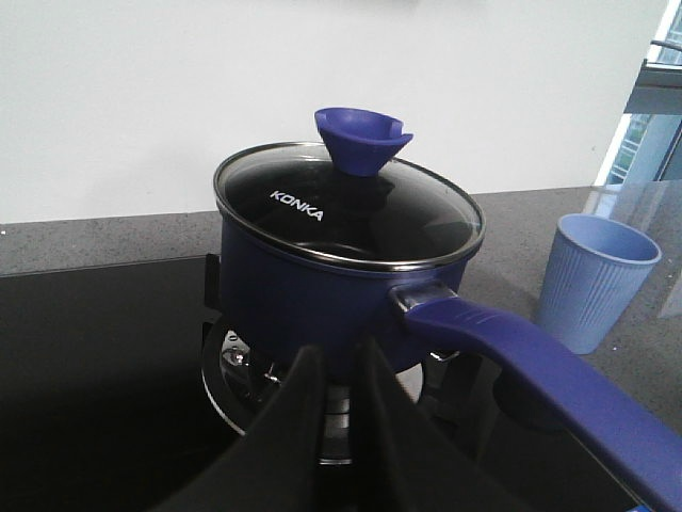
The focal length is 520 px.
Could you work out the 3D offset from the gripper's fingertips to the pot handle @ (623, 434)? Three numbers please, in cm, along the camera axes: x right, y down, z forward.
(9.3, 3.2, 5.7)

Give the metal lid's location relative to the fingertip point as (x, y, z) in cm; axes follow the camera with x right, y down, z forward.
(0.1, -4.2, 16.3)

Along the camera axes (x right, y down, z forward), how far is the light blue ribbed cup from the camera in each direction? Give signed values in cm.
(20.2, 1.8, 41.0)

